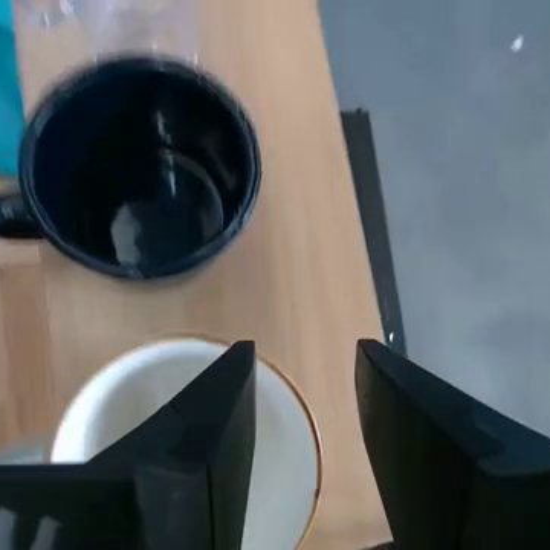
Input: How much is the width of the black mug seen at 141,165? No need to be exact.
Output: It's about 10 cm across.
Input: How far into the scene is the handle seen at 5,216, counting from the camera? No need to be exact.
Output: Roughly 22 cm.
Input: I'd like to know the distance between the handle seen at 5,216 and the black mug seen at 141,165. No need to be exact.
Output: approx 7 cm
